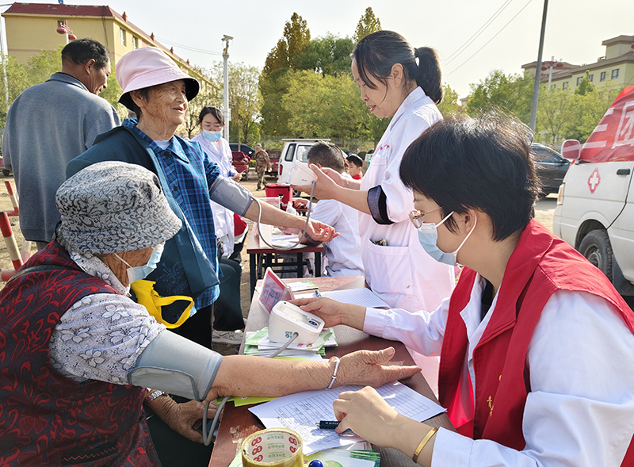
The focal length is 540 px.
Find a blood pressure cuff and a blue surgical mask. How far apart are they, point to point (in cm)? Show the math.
Blood pressure cuff: at (176, 367), depth ≈ 91.0 cm
Blue surgical mask: at (433, 237), depth ≈ 104.2 cm
Difference across the image ≈ 51.4 cm
Depth difference = 104.2 - 91.0 = 13.2 cm
Straight-line distance = sqrt(difference across the image^2 + depth difference^2) = sqrt(51.4^2 + 13.2^2) = 53.1 cm
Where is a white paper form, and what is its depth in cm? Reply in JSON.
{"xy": [322, 410], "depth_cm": 96.7}
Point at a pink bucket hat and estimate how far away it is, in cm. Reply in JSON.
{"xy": [150, 73], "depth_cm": 139.8}
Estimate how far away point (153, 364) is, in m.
0.90
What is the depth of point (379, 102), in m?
1.59
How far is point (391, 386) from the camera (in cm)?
105.4
